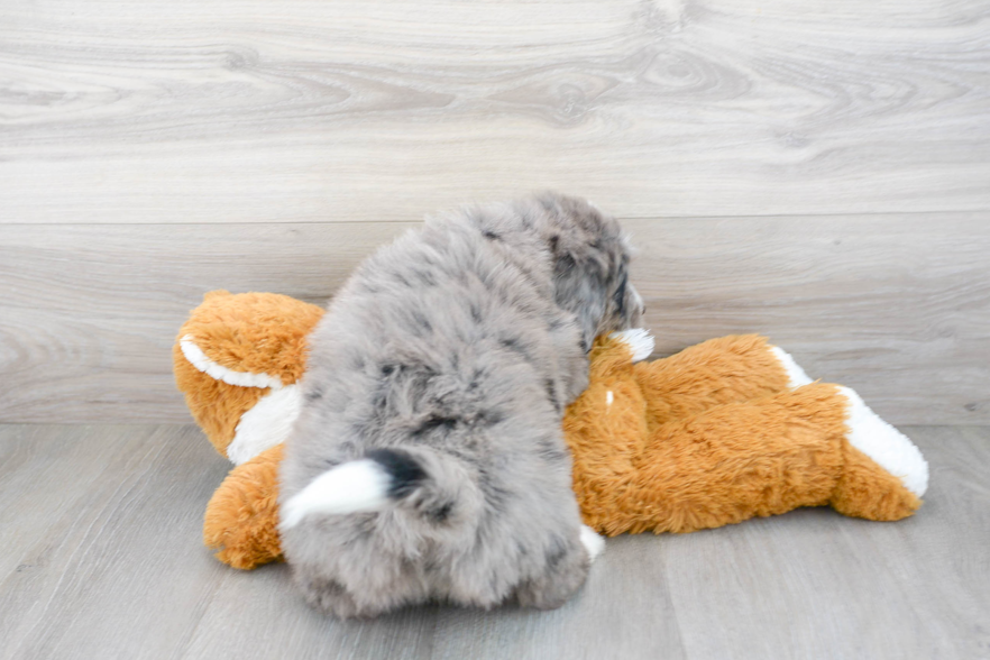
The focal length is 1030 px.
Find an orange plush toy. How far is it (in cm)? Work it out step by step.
Pixel: (616, 432)
Endpoints: (190, 404), (919, 455)
Span in the image = √((919 − 190)² + (455 − 404)²) = 731 px
True span ≈ 49.0 cm
Depth = focal length × true span ÷ span in the image = 1030 × 49.0 ÷ 731 = 69.0 cm
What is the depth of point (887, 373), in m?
0.798
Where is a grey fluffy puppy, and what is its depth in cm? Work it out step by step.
Pixel: (455, 411)
Endpoints: (364, 613), (549, 195)
Span in the image = √((549 − 364)² + (613 − 195)²) = 457 px
True span ≈ 26.4 cm
Depth = focal length × true span ÷ span in the image = 1030 × 26.4 ÷ 457 = 59.5 cm
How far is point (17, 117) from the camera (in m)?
0.792
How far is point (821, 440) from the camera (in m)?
0.672
